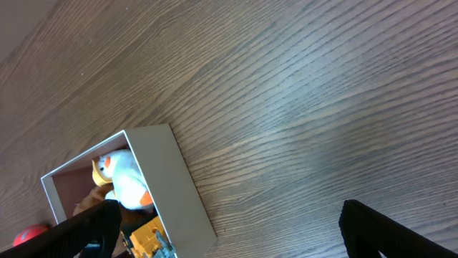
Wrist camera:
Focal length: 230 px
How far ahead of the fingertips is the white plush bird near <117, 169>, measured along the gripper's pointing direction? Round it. I'd say 20 centimetres.
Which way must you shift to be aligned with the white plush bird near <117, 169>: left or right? It's left for the white plush bird near <117, 169>.
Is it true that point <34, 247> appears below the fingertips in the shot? Yes.
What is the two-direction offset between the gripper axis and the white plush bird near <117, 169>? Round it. It's 16 centimetres left and 12 centimetres down in the gripper's frame.
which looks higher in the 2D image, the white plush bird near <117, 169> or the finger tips In the 2D image, the white plush bird near <117, 169> appears higher than the finger tips.
